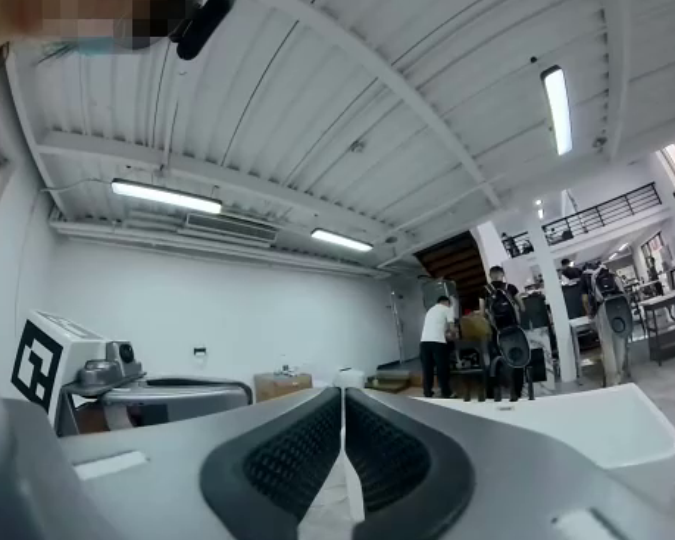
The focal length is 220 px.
camera to the point at 424,247 distance pls
No need to be exact.
From the lens, the point at 424,247 is about 4.1 m away.
camera to the point at 243,164 distance pls
No need to be exact.
From the lens, the point at 243,164 is about 2.1 m away.
camera to the point at 372,168 distance pls
No need to be exact.
From the lens, the point at 372,168 is about 2.3 m away.
camera to the point at 280,194 distance pls
No need to be exact.
From the lens, the point at 280,194 is about 2.4 m away.
